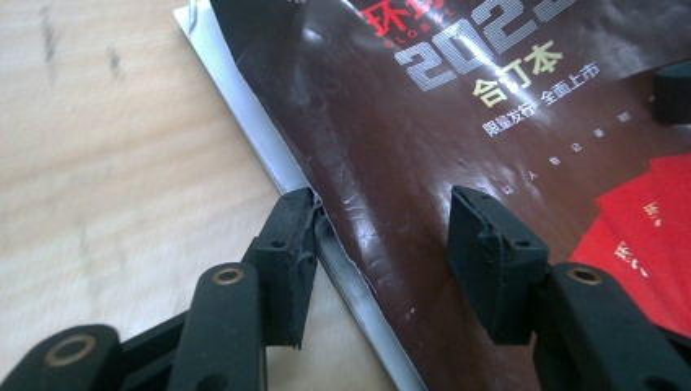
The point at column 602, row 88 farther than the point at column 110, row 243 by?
Approx. 36 mm.
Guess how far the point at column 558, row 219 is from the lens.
Approx. 112 mm.
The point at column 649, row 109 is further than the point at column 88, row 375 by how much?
Approx. 95 mm.
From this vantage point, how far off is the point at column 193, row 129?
Approx. 129 mm.
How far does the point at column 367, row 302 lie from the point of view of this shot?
Approx. 94 mm.
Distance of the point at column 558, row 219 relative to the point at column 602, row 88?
Approx. 72 mm.
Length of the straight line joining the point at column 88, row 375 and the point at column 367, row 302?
Approx. 62 mm.
